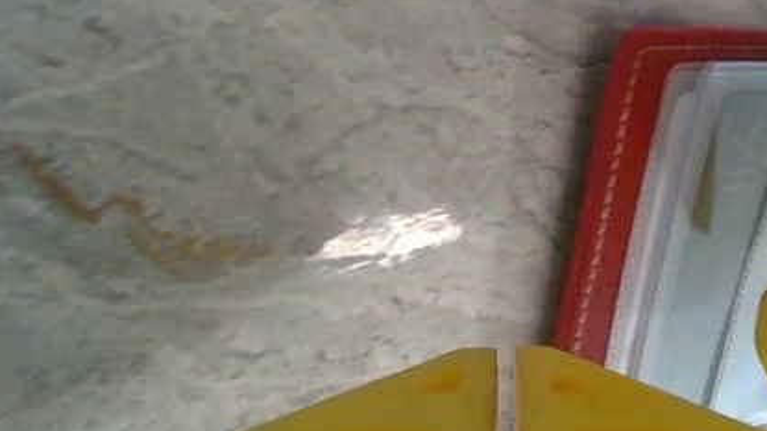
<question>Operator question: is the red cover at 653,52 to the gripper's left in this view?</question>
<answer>no</answer>
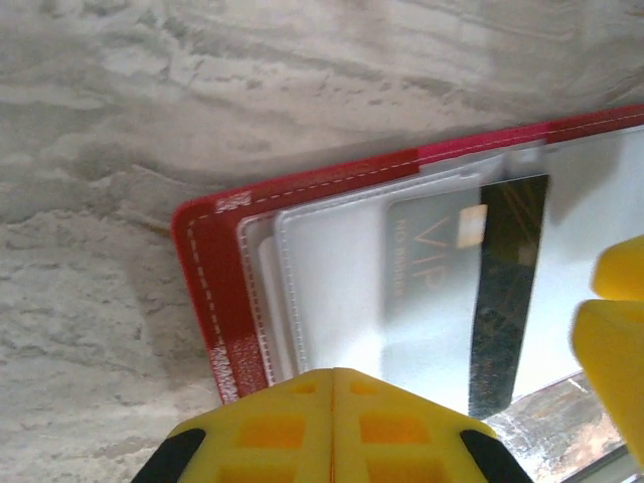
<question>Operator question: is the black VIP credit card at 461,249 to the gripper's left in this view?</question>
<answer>no</answer>
